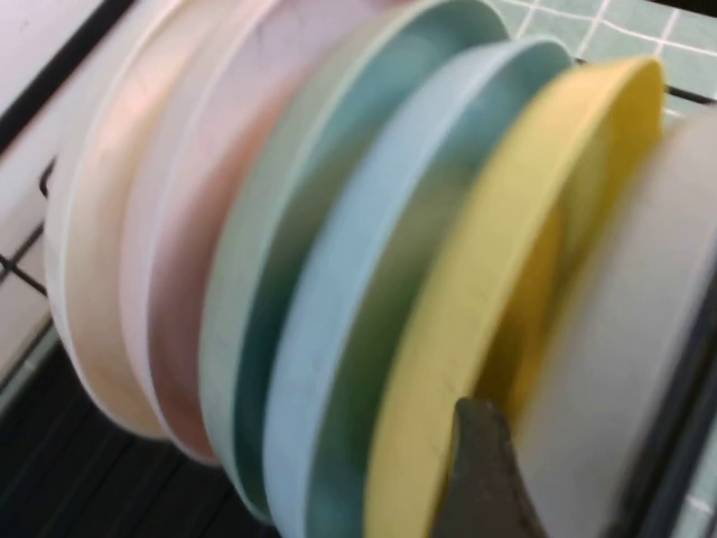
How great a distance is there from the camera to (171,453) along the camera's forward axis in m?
0.341

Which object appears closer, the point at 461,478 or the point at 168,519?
the point at 461,478

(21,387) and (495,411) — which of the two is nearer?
(495,411)

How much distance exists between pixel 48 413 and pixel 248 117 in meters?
0.244

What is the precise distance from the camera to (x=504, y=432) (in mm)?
100

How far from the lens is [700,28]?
1.424ft

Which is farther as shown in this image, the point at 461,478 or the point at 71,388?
the point at 71,388

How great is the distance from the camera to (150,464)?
1.114ft

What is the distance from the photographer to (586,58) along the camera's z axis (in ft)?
1.431

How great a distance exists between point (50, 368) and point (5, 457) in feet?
0.167

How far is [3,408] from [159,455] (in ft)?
0.322

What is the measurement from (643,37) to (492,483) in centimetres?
42.7

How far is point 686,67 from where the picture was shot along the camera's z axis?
0.419 m

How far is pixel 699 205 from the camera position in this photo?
15.1 cm

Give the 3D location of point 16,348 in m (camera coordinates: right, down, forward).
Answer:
(-0.194, 0.041, 0.387)

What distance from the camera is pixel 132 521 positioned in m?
0.327

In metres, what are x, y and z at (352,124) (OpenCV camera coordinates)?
(-0.002, -0.040, 0.181)

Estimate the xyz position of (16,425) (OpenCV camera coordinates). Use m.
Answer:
(-0.182, 0.079, 0.364)

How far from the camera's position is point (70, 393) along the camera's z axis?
36.8 cm

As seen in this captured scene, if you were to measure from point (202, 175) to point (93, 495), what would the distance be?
21.8 centimetres
